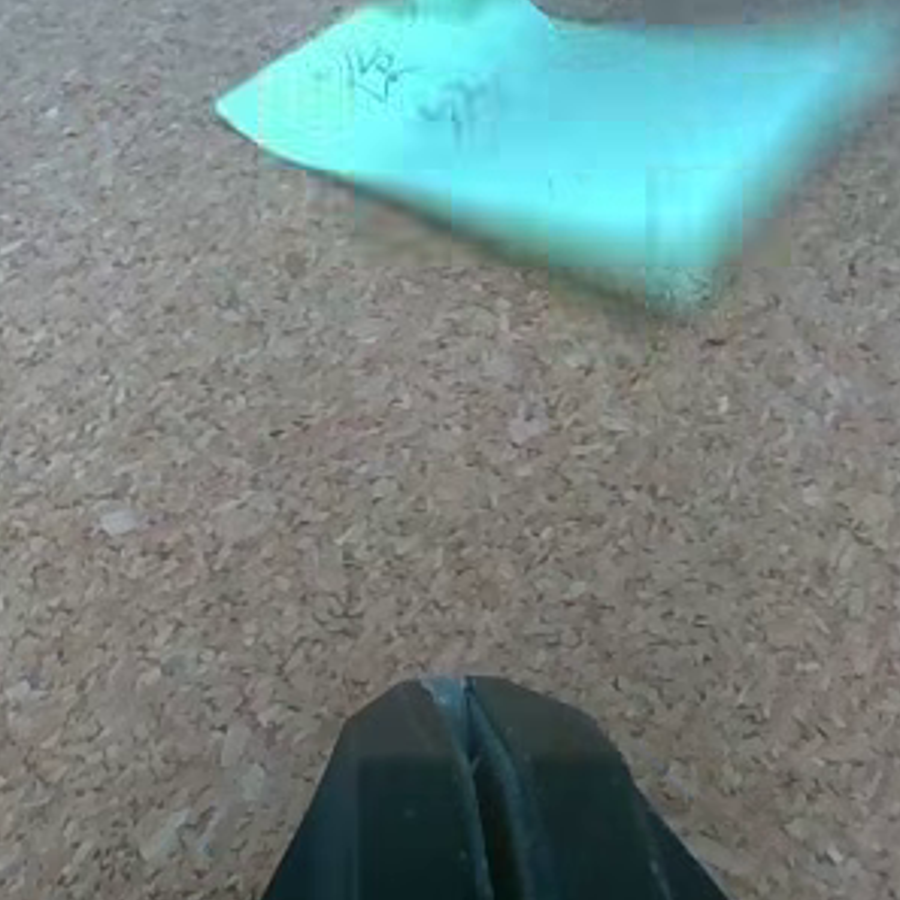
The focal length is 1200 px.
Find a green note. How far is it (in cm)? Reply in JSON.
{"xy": [565, 119], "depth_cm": 15.7}
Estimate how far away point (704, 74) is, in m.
0.162
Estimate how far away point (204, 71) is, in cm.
17.1
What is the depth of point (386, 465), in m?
0.123
